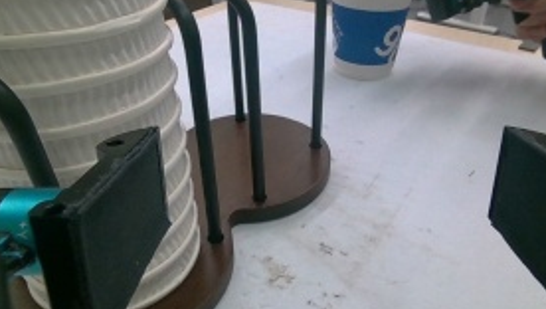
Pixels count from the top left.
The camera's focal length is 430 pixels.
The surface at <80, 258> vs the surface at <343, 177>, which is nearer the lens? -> The surface at <80, 258>.
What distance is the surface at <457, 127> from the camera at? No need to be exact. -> 33 centimeters.
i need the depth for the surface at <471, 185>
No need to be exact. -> 27 centimeters.
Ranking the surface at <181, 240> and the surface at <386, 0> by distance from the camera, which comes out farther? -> The surface at <386, 0>.
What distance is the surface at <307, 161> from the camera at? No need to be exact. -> 28 centimeters.
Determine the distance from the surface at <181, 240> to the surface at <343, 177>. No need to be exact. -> 13 centimeters.
